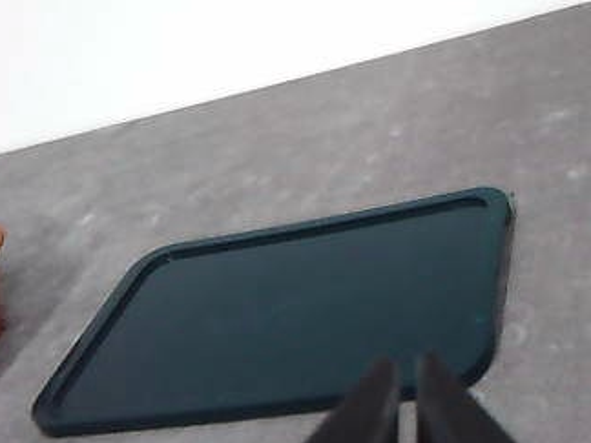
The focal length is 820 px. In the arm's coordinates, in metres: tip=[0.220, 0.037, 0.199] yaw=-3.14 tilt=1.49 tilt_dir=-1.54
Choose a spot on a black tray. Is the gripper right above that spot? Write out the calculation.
Black tray: at (289, 307)
Spot straight below the gripper: below the picture
Gap right in the picture ≈ -0.130 m
Gap up in the picture ≈ 0.291 m
Picture right, in the arm's axes = (cos(yaw), sin(yaw)) = (cos(-3.14), sin(-3.14)) = (-1.000, -0.002)
Picture up, in the arm's axes = (-sin(yaw), cos(yaw)) = (0.002, -1.000)
Move = gap right × picture right + gap up × picture up = -0.130 × (-1.000, -0.002) + 0.291 × (0.002, -1.000) = (0.131, -0.291) m
New position = tip + move = (0.220, 0.037) + (0.131, -0.291) = (0.351, -0.254) m
Distance to move = √(0.131² + (-0.291)²) = 0.319 m
Lined up (within 0.02 m)? 0.319 ≥ 0.02, so no
